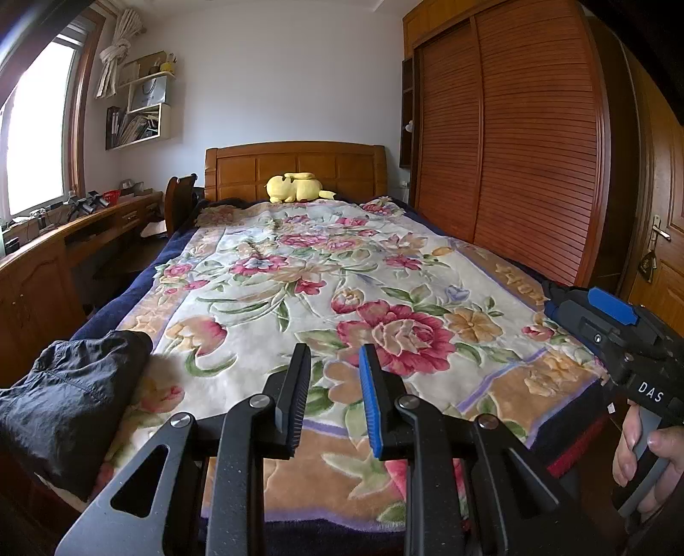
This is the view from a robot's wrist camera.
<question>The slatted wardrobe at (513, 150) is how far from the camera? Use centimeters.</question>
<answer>Depth: 81.5 centimeters.</answer>
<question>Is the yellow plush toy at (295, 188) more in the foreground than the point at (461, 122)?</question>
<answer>No</answer>
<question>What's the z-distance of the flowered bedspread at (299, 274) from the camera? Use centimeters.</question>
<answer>Around 81.8 centimeters.</answer>
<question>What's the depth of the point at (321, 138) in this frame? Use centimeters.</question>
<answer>Maybe 183.7 centimeters.</answer>
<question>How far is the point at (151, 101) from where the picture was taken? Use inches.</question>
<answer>Depth: 47.5 inches.</answer>
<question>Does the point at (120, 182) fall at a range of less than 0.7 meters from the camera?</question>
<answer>No</answer>
